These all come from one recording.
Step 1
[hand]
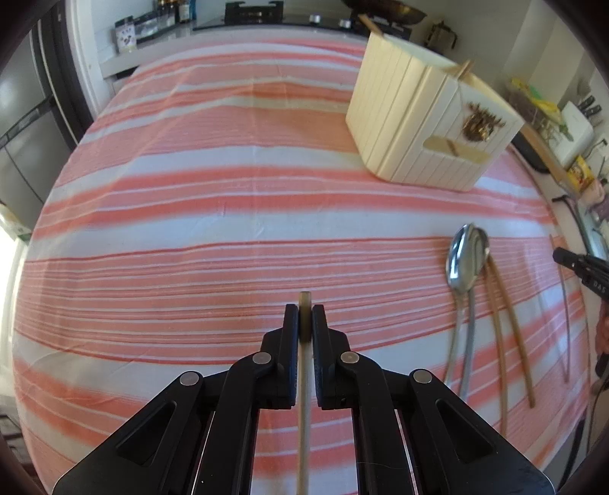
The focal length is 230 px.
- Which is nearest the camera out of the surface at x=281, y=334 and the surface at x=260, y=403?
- the surface at x=260, y=403
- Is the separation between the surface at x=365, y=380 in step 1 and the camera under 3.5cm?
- nope
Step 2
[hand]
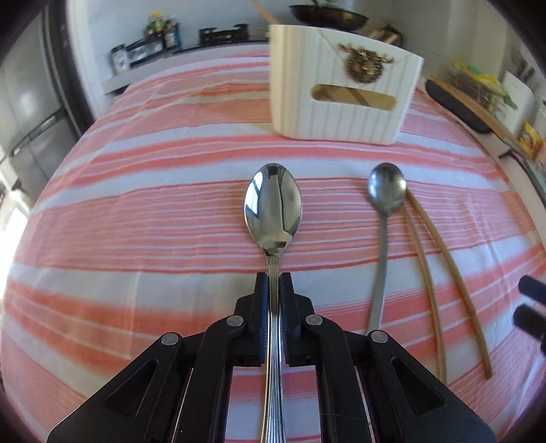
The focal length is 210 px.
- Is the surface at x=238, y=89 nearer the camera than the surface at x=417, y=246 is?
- nope
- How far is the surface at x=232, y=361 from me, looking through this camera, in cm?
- 6.6cm
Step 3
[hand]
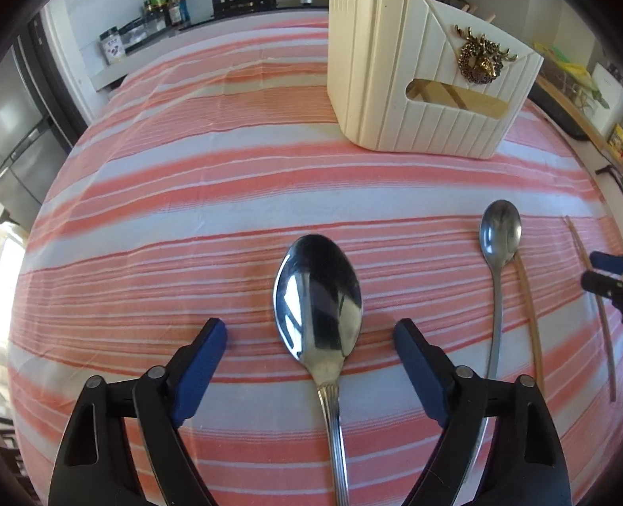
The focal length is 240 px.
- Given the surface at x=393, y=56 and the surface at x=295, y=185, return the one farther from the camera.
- the surface at x=295, y=185
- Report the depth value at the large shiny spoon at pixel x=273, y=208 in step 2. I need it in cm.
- 14.5cm
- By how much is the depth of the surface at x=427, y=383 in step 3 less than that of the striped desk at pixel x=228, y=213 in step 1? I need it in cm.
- 10.6cm
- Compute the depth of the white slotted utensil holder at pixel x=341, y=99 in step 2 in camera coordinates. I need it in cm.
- 17.5cm
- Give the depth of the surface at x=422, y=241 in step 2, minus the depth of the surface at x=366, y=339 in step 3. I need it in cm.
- 3.1cm
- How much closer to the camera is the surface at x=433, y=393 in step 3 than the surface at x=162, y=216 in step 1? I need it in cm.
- 10.3cm
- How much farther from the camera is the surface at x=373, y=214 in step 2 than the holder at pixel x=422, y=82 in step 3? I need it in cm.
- 4.2cm
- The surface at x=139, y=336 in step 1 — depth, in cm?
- 12.4cm
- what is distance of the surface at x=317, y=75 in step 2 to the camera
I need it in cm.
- 15.4cm
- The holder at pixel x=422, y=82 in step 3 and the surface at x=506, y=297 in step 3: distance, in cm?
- 14.8cm
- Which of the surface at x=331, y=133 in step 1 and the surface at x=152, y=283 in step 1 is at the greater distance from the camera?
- the surface at x=331, y=133 in step 1
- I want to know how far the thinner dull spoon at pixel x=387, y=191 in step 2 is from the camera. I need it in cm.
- 15.3cm
